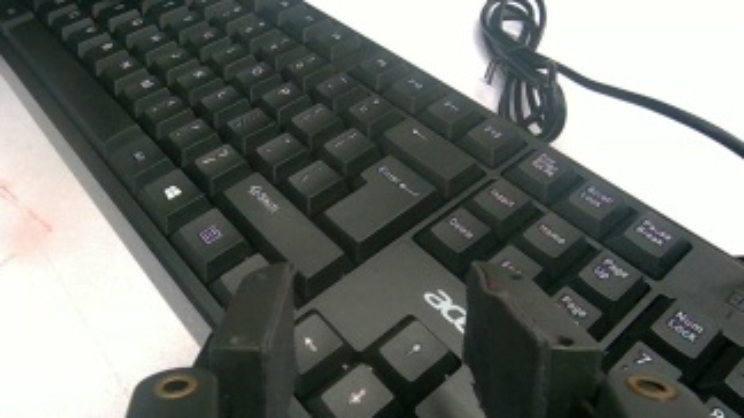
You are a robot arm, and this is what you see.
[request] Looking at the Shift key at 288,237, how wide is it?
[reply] Around 0.017 meters, I'd say.
